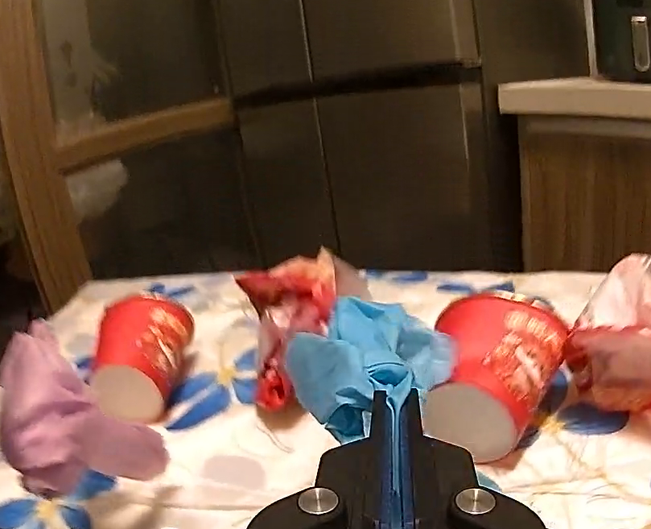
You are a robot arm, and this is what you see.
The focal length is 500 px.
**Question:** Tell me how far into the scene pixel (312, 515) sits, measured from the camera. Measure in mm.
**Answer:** About 77 mm

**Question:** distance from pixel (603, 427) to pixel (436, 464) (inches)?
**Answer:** About 7.3 in

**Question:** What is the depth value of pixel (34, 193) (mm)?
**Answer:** About 992 mm

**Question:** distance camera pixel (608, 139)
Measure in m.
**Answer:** About 0.705 m

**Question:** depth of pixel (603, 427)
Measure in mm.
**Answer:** About 221 mm

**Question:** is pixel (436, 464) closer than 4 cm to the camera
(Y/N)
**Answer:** N

